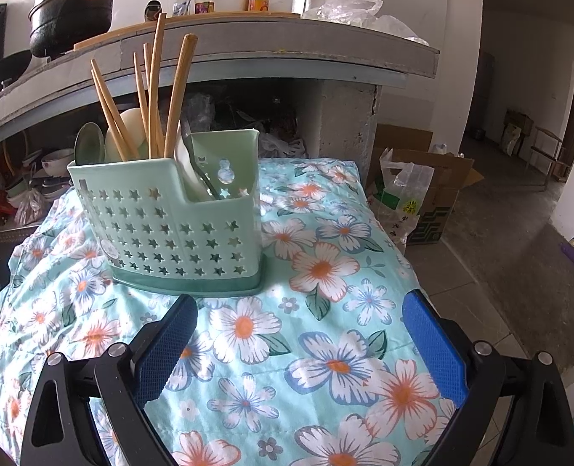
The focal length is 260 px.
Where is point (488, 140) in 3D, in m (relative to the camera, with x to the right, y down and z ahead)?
(3.443, -1.560, 3.224)

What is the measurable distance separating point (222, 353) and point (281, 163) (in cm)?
39.2

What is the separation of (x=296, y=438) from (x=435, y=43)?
1.394 m

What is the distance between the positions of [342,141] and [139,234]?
46.0cm

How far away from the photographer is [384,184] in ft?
2.409

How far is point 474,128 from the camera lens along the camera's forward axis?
316.4 cm

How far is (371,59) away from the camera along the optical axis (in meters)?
0.377

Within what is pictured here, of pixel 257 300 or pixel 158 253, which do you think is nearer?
pixel 158 253

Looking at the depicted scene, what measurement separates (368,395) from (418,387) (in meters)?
0.043

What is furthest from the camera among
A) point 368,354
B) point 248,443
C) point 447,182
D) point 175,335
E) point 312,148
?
point 447,182

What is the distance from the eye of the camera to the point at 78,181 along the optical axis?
17.2 cm

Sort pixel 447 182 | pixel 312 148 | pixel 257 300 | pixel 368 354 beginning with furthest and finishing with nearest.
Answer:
pixel 447 182 > pixel 312 148 > pixel 257 300 > pixel 368 354

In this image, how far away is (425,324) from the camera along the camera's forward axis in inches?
3.30

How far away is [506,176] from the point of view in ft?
6.657

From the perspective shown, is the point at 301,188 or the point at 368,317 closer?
the point at 368,317

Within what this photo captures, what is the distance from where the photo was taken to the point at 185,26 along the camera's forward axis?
0.294 meters

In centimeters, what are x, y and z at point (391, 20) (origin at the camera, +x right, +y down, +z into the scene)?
(25.9, -53.6, 44.7)

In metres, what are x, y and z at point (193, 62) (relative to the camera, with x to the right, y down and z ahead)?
(-0.161, -0.283, 0.344)

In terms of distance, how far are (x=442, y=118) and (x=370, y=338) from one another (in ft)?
4.346

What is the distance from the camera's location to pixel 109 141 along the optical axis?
0.646ft

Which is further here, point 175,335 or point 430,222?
point 430,222

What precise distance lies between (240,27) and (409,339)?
47.7 centimetres

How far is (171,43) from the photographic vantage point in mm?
306
